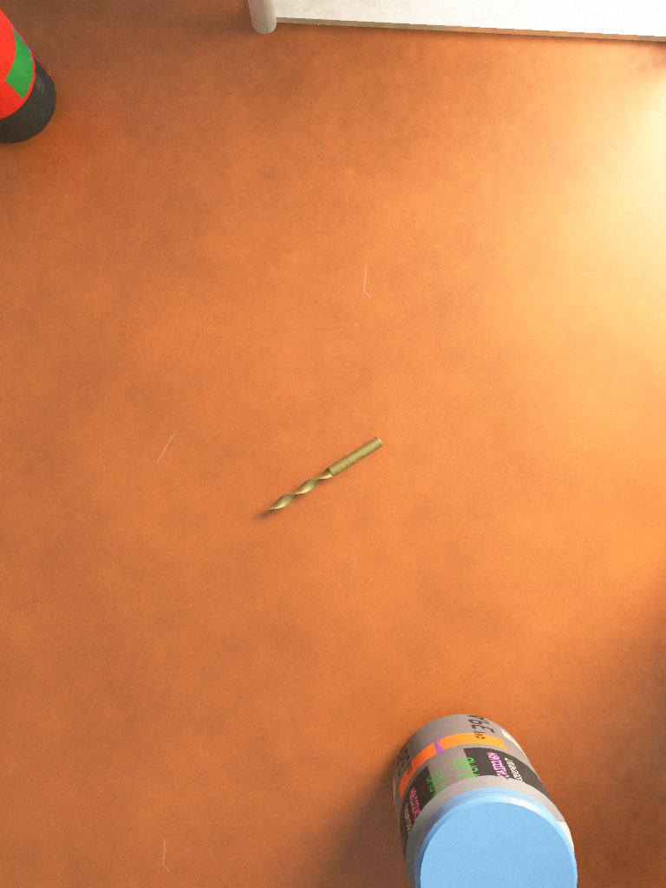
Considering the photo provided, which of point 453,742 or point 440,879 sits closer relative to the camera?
point 440,879

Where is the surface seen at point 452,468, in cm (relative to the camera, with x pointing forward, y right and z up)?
(57.4, 6.9, -1.4)

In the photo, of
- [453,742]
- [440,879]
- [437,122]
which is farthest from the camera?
[437,122]

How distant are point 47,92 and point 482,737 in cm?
42.6

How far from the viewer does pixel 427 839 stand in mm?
446

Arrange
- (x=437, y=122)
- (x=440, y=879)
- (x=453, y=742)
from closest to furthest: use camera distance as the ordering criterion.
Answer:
(x=440, y=879) < (x=453, y=742) < (x=437, y=122)

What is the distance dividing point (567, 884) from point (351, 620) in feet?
0.612

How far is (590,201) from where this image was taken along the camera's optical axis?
1.881ft

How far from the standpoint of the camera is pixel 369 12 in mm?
565

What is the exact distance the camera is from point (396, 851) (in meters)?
0.575

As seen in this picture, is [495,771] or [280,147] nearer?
[495,771]

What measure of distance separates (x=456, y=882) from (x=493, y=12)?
0.461 m

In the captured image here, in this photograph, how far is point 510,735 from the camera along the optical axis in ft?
1.845

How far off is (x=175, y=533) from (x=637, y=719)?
289mm

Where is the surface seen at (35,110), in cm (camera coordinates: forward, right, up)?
(54.6, -16.4, 18.4)

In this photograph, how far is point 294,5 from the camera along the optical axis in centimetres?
56.5

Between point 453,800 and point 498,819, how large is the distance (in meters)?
0.021

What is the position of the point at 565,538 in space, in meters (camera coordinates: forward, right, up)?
(0.574, 0.135, -0.055)

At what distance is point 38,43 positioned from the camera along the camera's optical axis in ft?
1.879

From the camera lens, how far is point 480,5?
0.565 m

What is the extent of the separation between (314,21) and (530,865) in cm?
46.0

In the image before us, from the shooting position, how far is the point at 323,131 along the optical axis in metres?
0.573

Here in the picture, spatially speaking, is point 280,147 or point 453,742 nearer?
point 453,742
